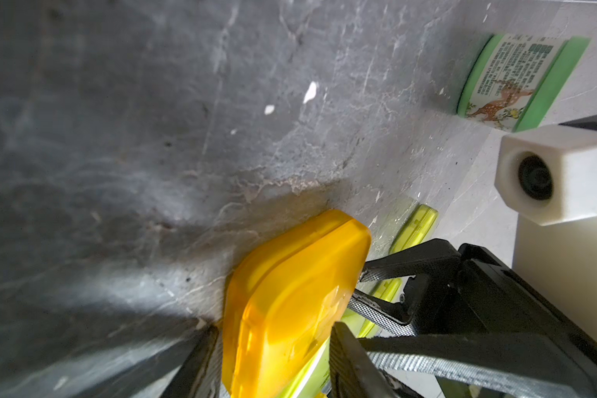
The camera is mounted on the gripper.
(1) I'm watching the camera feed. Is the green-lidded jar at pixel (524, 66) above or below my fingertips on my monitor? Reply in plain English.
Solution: In the photo, the green-lidded jar at pixel (524, 66) is above the fingertips.
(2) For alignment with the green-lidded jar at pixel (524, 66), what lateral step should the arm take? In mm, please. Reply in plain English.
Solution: The lateral move that lines the hand up with the green-lidded jar at pixel (524, 66) is 169 mm to the right.
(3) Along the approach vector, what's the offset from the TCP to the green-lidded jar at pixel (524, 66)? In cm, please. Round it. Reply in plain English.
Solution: Depth-wise, along the approach, the green-lidded jar at pixel (524, 66) lies in front of the fingers by 13 cm.
